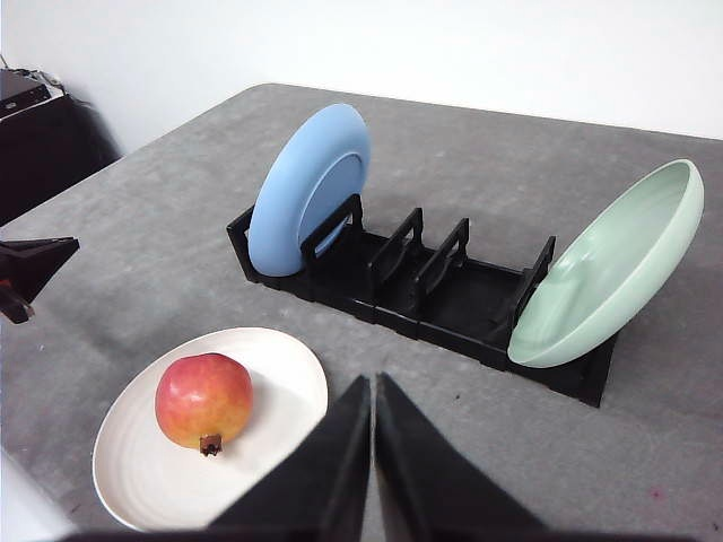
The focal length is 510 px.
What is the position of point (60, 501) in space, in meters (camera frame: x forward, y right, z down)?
(0.427, -0.260, 0.194)

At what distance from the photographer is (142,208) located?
78.0 centimetres

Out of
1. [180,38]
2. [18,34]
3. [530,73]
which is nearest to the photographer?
[530,73]

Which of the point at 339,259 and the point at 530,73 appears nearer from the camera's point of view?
the point at 339,259

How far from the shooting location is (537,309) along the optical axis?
1.570ft

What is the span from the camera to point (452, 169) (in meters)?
0.733

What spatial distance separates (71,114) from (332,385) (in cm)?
153.0

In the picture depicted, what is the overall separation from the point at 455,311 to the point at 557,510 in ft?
0.668

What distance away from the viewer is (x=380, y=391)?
12.1 centimetres

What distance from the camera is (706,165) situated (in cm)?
64.9

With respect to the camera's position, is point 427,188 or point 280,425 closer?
point 280,425

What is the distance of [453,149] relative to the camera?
0.778 m

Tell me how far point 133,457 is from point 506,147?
618 millimetres

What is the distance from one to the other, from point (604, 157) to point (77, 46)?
1476mm

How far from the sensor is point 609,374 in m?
0.444

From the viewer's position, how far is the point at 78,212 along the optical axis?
31.30 inches

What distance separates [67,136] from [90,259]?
1.124 metres

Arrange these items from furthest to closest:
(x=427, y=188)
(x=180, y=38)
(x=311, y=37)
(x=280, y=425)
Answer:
(x=180, y=38), (x=311, y=37), (x=427, y=188), (x=280, y=425)

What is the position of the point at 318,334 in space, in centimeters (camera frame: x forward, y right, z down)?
(52.8, -5.5, 6.7)

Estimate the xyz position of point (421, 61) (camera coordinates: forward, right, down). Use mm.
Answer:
(878, 87, -357)

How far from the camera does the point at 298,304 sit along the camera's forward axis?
22.34 inches

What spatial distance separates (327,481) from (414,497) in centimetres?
1.3

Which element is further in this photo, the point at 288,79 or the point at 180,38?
the point at 180,38
